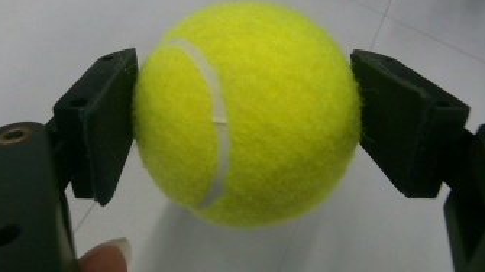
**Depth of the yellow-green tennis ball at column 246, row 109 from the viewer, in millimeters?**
80 millimeters.

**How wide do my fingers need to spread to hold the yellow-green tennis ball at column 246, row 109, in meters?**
0.067 meters.

